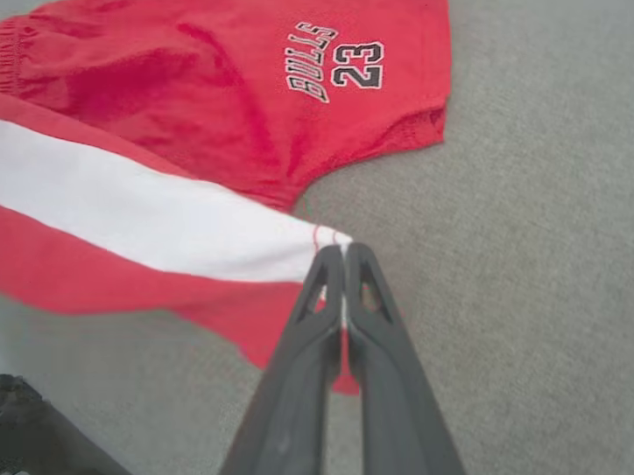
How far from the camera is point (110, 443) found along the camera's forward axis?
0.811 ft

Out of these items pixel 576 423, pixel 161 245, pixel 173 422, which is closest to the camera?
pixel 161 245

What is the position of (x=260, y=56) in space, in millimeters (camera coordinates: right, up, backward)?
(-35, 116, -279)

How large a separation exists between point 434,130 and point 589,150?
90 millimetres

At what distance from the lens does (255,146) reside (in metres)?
0.27

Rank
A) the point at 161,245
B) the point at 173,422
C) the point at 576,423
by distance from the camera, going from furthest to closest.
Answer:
the point at 173,422, the point at 576,423, the point at 161,245

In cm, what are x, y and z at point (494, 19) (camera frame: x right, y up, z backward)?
(12.1, 14.9, -28.0)

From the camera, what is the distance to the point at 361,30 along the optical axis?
286 millimetres

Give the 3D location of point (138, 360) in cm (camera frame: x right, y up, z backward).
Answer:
(-10.3, -7.2, -25.6)

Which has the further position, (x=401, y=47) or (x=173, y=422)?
(x=401, y=47)

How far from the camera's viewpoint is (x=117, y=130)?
0.28 m

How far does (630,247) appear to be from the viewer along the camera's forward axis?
0.686ft

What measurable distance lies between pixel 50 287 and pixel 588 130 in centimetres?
28.3

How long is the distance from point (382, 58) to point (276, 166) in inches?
3.99

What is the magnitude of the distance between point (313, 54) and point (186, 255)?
19.0 cm

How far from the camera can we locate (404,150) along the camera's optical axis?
0.834 ft

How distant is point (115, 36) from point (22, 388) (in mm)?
238

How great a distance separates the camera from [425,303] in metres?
0.22

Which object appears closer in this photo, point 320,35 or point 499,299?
point 499,299

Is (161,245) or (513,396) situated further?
(513,396)

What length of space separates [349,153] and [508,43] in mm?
132

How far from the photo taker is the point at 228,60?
0.28 meters

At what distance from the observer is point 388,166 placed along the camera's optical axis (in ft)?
0.83
